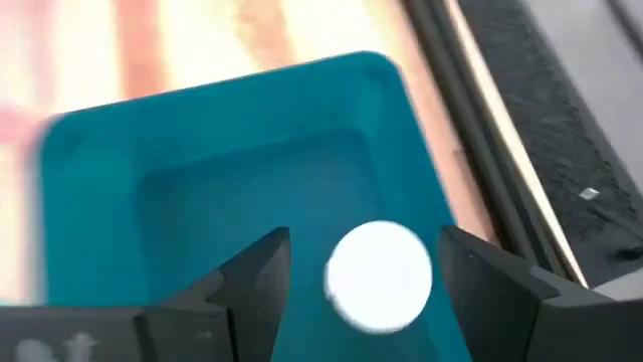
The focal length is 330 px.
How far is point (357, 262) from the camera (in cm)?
14.5
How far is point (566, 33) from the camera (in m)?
1.04
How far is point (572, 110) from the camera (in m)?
0.94
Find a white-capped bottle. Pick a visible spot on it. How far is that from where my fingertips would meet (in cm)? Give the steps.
Where the fingertips would meet: at (354, 238), depth ~ 10.9 cm
White-capped bottle: at (379, 276), depth ~ 14.1 cm
Ahead = object depth - fingertip depth = 14.1 - 10.9 = 3.2 cm
Right of the fingertips ~ 1.4 cm
Down from the fingertips ~ 2.2 cm
Distance = sqrt(ahead**2 + right**2 + down**2) = sqrt(3.2**2 + 1.4**2 + 2.2**2) = 4.1 cm
